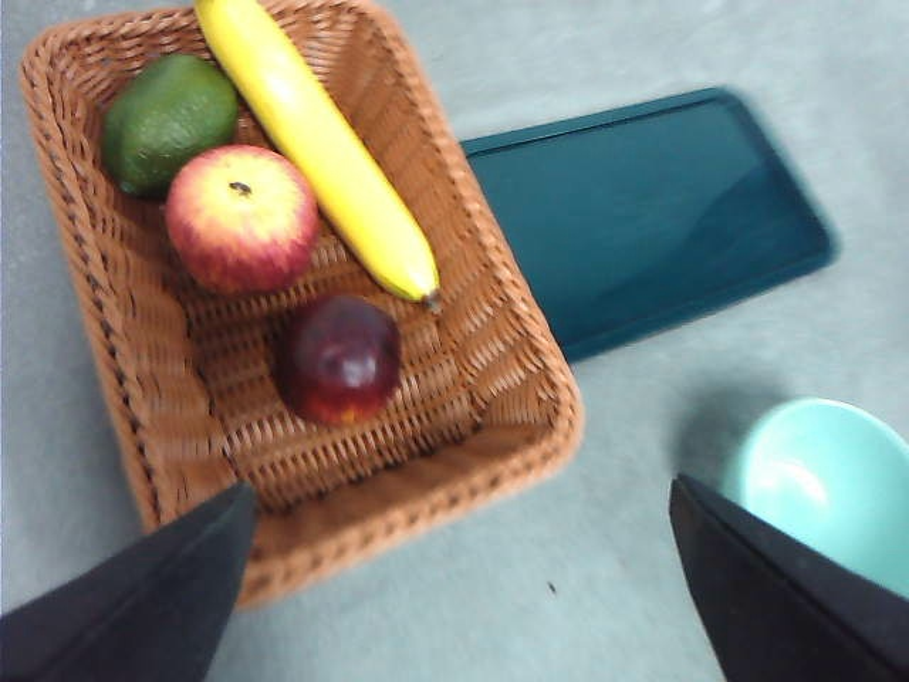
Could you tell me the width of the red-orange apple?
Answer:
Looks like 6.8 centimeters.
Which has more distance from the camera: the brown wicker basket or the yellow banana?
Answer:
Probably the yellow banana.
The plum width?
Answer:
The plum: about 5.6 centimeters.
